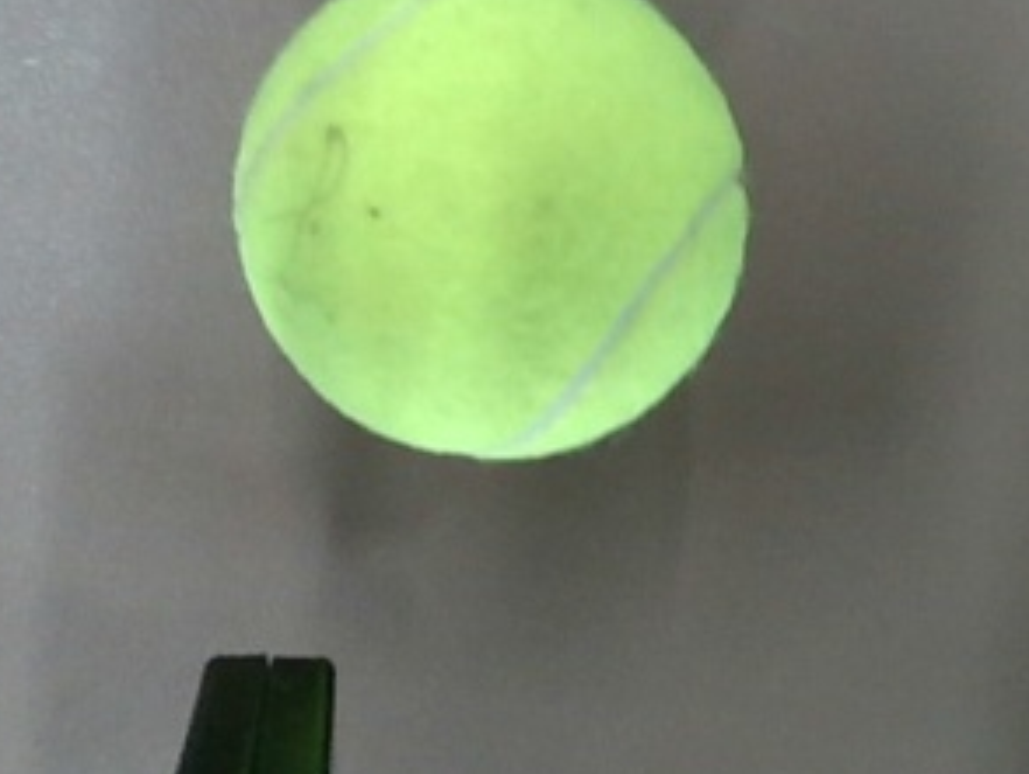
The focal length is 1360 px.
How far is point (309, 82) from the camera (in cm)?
16.5
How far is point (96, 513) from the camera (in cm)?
20.7
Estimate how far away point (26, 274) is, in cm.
20.3
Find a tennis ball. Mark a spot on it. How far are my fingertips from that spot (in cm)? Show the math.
Where the fingertips would meet: pixel (265, 735), depth: about 16.4 cm
Tennis ball: pixel (491, 208), depth: about 15.2 cm
Ahead = object depth - fingertip depth = 15.2 - 16.4 = -1.2 cm
Right of the fingertips: about 2.6 cm
Down from the fingertips: about -6.4 cm
Total distance = sqrt(ahead^2 + right^2 + down^2) = sqrt((-1.2)^2 + 2.6^2 + (-6.4)^2) = 7.0 cm
